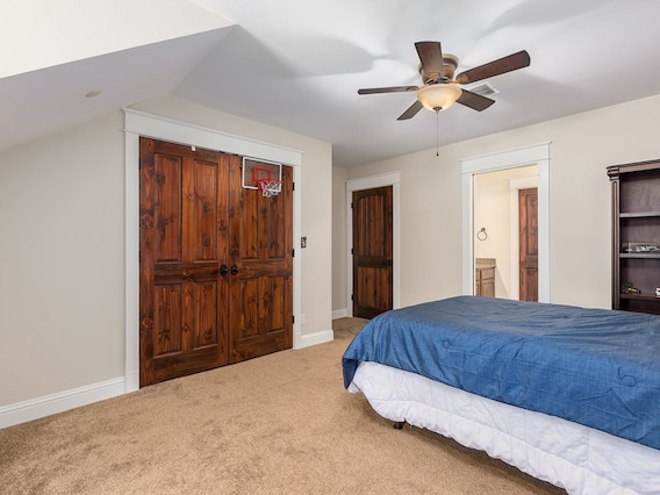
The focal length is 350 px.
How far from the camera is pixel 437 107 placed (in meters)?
2.24

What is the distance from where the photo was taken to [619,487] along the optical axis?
4.52 feet

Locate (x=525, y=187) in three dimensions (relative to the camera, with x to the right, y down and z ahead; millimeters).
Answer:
(2995, -914, 5234)

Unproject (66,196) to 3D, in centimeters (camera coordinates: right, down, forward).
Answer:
(-194, -37, 258)

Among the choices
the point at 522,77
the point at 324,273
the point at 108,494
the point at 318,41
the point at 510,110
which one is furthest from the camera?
the point at 324,273

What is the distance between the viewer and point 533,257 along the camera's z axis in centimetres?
523

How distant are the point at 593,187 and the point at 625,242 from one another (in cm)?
58

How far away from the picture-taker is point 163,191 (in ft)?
9.94

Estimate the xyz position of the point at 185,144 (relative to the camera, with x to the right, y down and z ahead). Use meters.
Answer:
(-1.31, -0.93, 3.16)

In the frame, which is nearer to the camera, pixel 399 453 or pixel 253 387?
pixel 399 453

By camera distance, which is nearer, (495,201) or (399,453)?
(399,453)

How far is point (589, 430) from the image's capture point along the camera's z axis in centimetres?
146

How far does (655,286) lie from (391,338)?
8.49 ft

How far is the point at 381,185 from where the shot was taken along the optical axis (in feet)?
16.9

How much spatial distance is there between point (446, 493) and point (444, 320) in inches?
35.2

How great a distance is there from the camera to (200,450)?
2015 mm

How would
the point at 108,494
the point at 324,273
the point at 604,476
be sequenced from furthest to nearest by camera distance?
the point at 324,273, the point at 108,494, the point at 604,476

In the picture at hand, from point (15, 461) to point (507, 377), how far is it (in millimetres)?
2666

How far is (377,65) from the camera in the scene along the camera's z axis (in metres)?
2.43

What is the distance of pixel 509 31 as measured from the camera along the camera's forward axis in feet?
6.72

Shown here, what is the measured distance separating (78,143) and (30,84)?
1291 millimetres

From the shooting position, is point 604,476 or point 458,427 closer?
point 604,476

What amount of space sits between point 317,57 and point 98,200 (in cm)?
199
